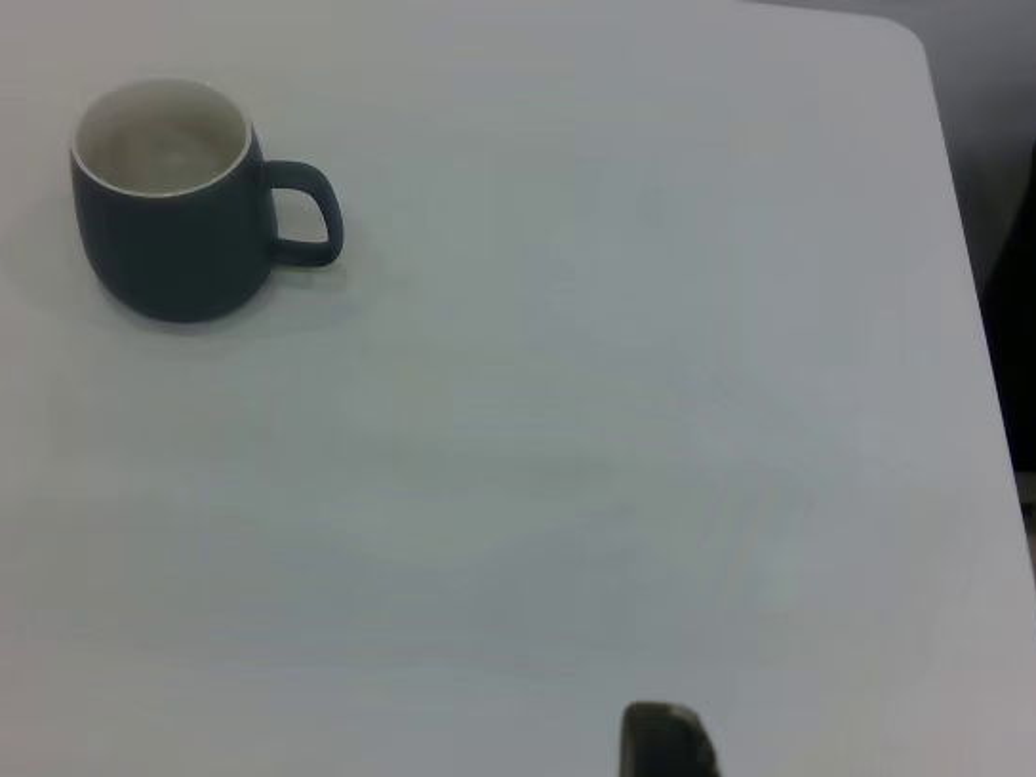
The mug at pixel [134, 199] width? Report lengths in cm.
~9.5 centimetres
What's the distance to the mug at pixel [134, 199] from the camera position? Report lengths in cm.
~49.1 centimetres
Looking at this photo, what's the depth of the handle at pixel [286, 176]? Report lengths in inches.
~21.0 inches
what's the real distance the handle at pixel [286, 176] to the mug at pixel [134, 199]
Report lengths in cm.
~7.5 centimetres
